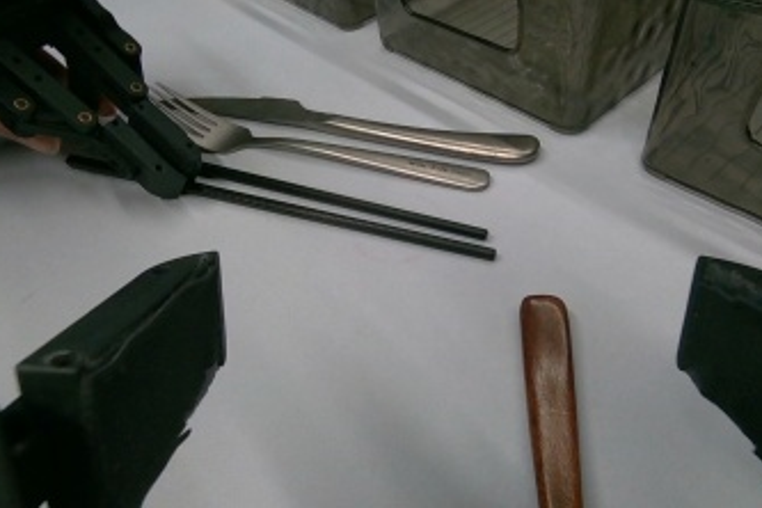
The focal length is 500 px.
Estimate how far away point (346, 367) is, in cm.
17.1
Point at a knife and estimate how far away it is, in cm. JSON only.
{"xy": [483, 147], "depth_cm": 23.0}
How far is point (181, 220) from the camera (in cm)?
23.4
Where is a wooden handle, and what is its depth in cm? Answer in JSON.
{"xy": [548, 342], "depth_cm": 16.0}
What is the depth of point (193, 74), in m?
0.328
